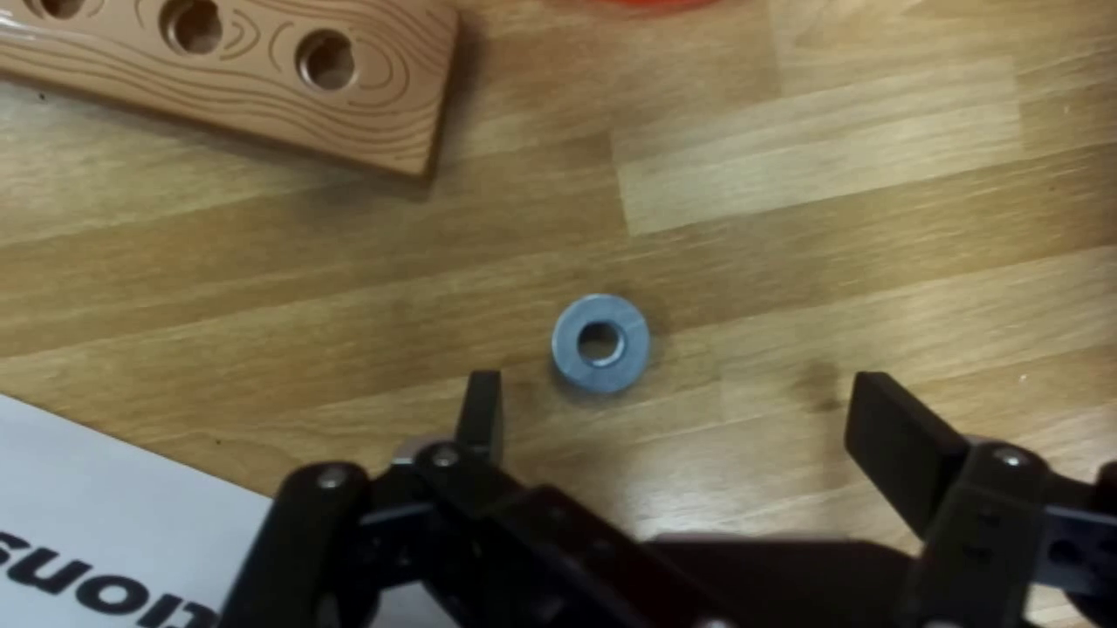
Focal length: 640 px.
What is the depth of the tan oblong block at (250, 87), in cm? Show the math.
True span ≈ 8.3 cm
Endpoints: (63, 87), (445, 87)
Span in pixels = 445 − 63 = 382 px
Distance = focal length × true span ÷ span in pixels = 640 × 8.3 ÷ 382 = 13.9 cm
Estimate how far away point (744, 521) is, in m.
0.168
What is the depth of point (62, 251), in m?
0.151
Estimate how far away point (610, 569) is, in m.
0.081
